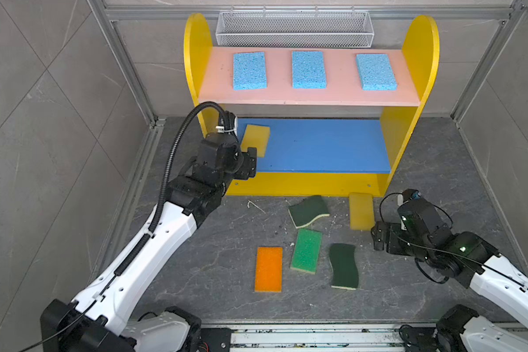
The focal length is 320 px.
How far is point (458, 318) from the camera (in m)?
0.665
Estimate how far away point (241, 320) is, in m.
0.799
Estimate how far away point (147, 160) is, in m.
1.134
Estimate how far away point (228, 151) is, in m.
0.575
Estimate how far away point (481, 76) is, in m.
1.092
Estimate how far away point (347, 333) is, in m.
0.775
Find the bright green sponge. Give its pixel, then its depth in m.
(306, 255), 0.871 m
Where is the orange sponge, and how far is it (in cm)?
(268, 262), 86.5 cm
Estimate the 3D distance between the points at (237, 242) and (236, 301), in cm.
15.5
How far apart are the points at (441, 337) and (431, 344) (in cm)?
10.9
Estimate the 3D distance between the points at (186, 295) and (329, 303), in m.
0.369
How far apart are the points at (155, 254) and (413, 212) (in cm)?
45.3
